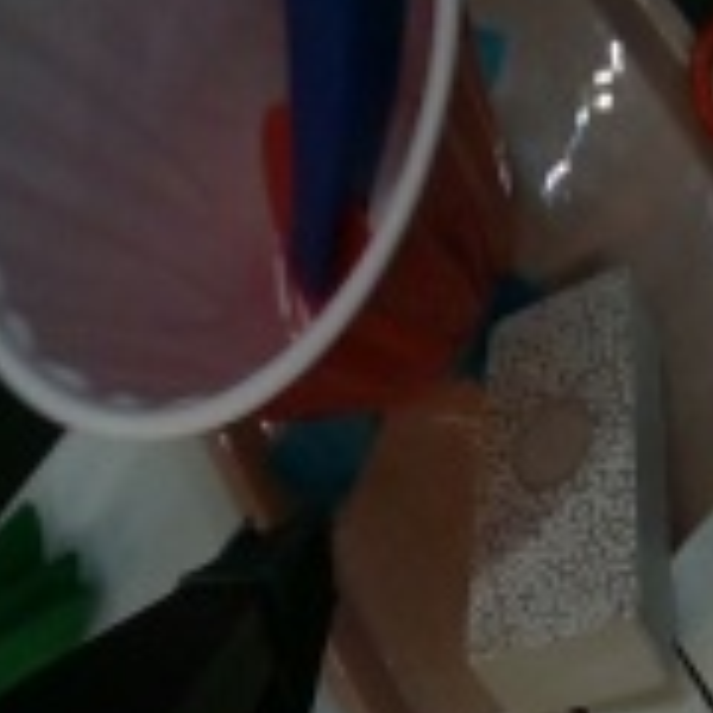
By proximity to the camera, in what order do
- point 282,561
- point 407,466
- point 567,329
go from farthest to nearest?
point 407,466 > point 567,329 > point 282,561

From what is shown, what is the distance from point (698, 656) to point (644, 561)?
2.4 cm

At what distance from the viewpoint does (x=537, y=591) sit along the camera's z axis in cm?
17.2

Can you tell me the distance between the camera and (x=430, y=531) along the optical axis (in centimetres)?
23.5

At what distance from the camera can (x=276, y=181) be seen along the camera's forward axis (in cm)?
21.2

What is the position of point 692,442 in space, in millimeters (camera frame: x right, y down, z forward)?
(79, 15, 211)

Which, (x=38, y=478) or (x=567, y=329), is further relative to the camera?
(x=38, y=478)

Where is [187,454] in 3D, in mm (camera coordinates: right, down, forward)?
(-46, 21, 267)

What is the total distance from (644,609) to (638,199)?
9.0 cm

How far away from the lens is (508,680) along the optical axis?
177mm

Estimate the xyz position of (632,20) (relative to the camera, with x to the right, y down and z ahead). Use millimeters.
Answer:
(68, -62, 224)

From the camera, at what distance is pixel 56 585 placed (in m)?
0.257

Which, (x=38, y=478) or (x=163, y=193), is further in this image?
(x=38, y=478)

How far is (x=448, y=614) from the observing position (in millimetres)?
230

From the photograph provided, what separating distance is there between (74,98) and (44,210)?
2.0cm

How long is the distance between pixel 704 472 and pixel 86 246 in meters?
0.137

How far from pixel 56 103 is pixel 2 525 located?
0.372 feet

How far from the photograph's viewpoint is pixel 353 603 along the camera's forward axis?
24.0 cm

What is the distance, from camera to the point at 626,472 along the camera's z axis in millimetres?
170

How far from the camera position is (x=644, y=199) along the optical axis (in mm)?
223

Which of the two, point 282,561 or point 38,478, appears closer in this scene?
point 282,561

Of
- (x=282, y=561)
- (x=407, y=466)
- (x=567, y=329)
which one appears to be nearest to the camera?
(x=282, y=561)
